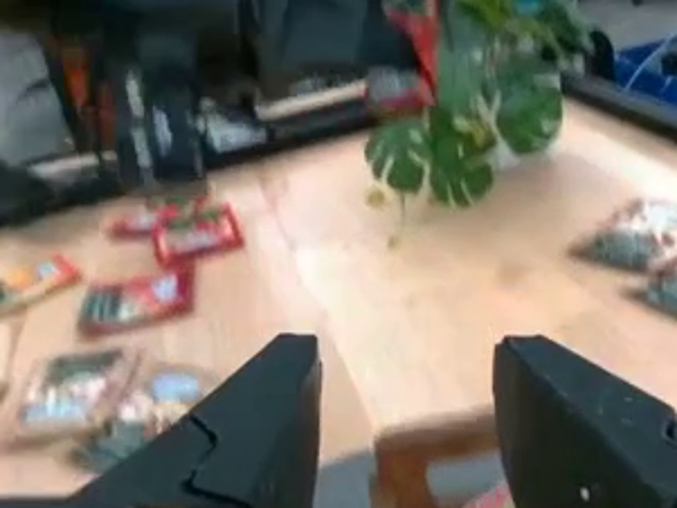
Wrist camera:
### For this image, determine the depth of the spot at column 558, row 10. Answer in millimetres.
around 530 millimetres

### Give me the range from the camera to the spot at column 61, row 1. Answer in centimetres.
around 28.5 centimetres

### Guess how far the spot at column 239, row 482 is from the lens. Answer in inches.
around 2.4 inches

